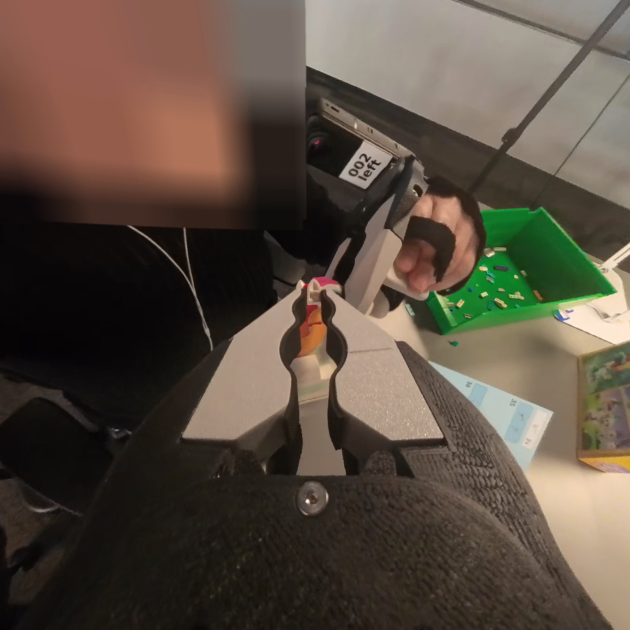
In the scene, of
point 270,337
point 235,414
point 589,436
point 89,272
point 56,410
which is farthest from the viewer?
point 56,410

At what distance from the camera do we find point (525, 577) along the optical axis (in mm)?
41

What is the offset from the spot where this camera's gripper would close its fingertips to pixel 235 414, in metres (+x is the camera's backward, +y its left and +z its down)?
(0.083, 0.021, 0.040)

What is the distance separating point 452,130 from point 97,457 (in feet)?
10.488

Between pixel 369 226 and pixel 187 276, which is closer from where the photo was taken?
pixel 369 226

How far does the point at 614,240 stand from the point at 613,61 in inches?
45.43

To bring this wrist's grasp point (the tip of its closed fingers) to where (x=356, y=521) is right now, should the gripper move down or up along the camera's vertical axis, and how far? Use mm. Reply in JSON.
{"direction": "down", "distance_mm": 50}

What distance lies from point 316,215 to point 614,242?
273.1 cm

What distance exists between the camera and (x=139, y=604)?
3.9cm

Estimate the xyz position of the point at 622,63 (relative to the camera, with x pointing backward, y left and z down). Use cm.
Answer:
(-170.7, -198.6, -162.6)

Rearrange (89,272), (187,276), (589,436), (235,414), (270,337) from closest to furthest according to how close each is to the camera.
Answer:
1. (235,414)
2. (270,337)
3. (89,272)
4. (187,276)
5. (589,436)

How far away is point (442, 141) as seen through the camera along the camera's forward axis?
236.9cm

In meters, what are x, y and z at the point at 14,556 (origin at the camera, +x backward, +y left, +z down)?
(-0.791, 0.900, 0.724)

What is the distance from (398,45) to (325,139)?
9.883 ft

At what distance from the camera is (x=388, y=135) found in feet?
7.686

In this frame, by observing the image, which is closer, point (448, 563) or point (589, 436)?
point (448, 563)

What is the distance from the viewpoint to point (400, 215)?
0.542 feet

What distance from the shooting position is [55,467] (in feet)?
1.359

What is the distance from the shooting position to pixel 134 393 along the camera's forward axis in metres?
0.339

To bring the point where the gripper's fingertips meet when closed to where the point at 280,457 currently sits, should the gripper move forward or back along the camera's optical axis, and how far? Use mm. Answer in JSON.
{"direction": "forward", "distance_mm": 196}

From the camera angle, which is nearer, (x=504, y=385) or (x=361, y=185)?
(x=361, y=185)

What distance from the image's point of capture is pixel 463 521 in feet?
0.154

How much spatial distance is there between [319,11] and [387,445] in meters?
3.554

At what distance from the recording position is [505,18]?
1836 millimetres

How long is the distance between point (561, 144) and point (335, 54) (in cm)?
211.8

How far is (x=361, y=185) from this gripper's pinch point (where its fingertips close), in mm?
152

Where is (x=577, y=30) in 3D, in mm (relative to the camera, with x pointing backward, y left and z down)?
(-1729, -1718, -1864)
